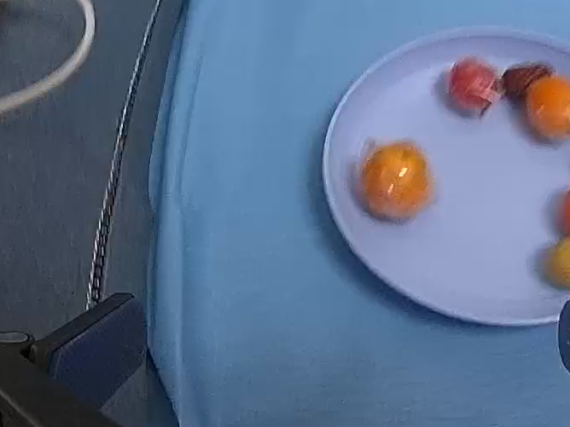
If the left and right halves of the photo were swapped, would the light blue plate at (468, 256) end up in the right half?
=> no
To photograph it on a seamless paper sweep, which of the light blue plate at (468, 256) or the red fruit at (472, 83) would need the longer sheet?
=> the light blue plate
